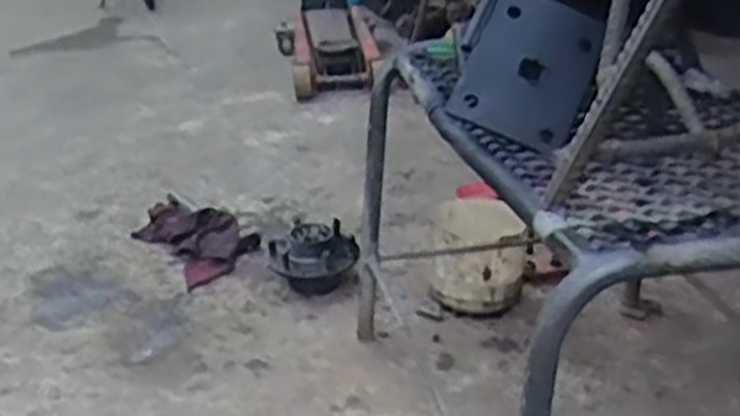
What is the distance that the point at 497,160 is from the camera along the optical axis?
946 mm

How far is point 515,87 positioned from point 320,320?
62.2cm

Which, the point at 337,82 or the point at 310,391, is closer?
the point at 310,391

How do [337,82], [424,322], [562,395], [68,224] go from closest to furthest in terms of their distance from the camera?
1. [562,395]
2. [424,322]
3. [68,224]
4. [337,82]

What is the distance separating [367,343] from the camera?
1381 mm

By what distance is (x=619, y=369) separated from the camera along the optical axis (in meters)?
1.32

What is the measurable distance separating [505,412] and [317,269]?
393mm

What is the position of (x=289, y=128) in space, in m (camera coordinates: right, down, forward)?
(-0.184, -0.183, 2.135)

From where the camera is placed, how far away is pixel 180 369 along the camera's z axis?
1.35 m

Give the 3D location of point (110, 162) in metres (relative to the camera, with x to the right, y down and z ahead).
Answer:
(-0.563, -0.098, 2.039)

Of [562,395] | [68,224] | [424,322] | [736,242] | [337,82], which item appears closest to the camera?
[736,242]

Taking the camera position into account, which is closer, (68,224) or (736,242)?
(736,242)

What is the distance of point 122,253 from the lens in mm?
1671

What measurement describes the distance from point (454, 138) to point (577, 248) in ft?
1.04

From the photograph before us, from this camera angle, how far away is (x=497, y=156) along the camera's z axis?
95.5cm

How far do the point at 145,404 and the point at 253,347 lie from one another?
18.8cm

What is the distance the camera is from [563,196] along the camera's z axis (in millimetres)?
810

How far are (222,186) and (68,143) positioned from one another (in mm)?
463

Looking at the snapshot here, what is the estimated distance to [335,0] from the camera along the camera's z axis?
2.66 m

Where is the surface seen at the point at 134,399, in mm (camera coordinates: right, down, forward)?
(-325, 265, 1292)

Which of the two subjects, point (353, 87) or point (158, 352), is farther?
point (353, 87)

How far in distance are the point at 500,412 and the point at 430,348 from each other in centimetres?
16.3

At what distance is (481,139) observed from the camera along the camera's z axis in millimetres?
980
